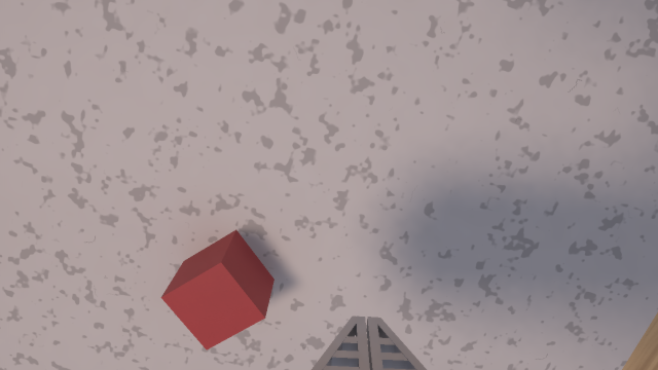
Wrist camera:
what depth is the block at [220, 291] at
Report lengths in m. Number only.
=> 0.193
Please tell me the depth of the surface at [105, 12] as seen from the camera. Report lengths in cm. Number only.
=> 18.6
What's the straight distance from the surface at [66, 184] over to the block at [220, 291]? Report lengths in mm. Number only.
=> 86
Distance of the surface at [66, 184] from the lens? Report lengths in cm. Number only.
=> 21.1
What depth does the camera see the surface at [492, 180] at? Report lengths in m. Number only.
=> 0.208
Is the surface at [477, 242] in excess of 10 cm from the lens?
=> yes
